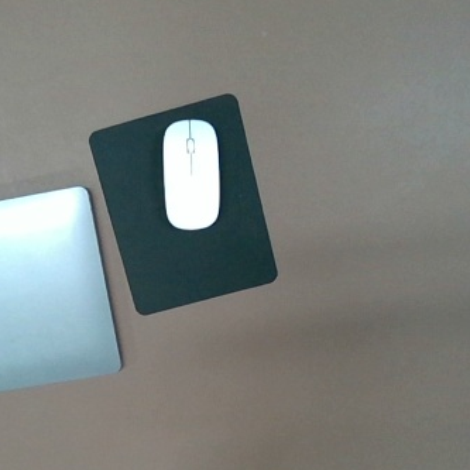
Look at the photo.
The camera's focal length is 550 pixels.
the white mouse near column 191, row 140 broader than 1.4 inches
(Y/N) Y
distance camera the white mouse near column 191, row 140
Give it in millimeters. About 564 millimeters
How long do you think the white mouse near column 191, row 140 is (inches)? About 4.4 inches
